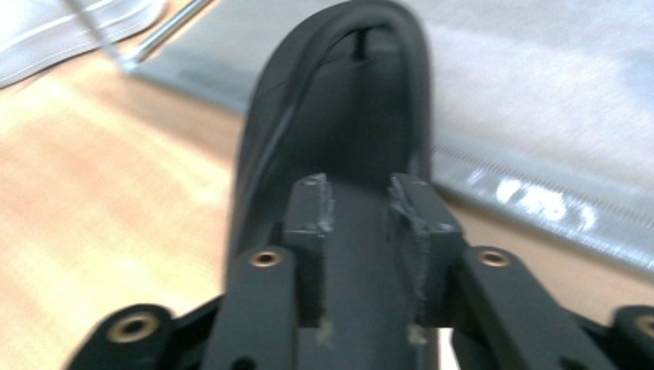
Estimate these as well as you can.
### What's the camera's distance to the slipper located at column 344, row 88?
0.23 m.

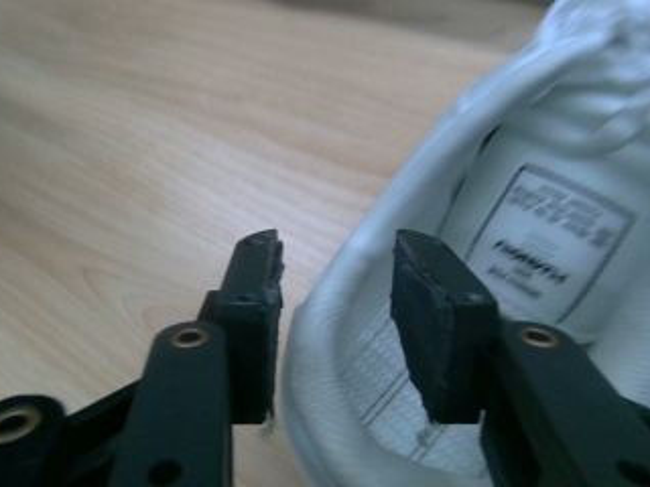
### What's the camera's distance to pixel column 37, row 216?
0.25 m.

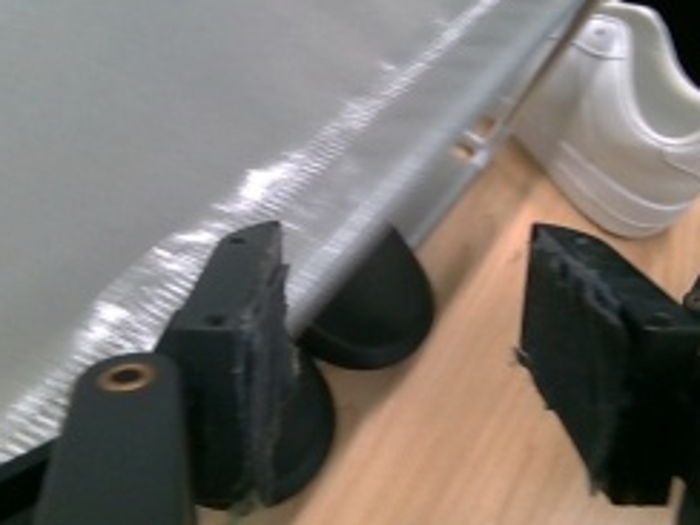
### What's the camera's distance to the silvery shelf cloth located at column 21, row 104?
0.15 m.

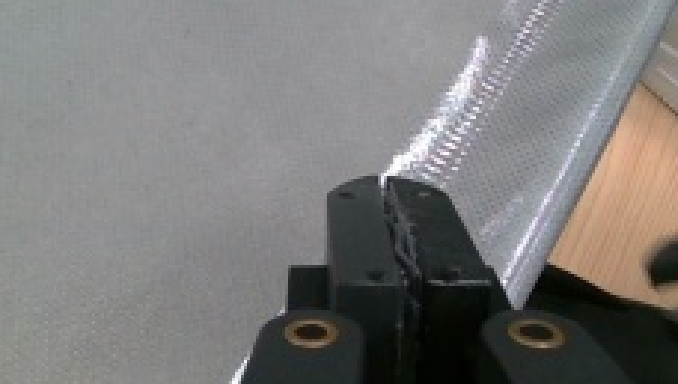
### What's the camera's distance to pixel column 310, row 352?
0.07 m.

